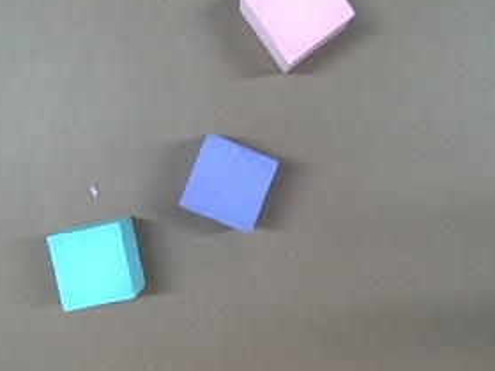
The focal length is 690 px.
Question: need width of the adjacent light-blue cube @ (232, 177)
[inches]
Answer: 2.3

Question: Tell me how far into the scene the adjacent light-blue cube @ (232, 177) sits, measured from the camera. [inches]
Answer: 20.6

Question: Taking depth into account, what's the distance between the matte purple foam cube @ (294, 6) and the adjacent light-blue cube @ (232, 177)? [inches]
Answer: 5.2

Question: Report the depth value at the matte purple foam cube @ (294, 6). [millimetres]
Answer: 497

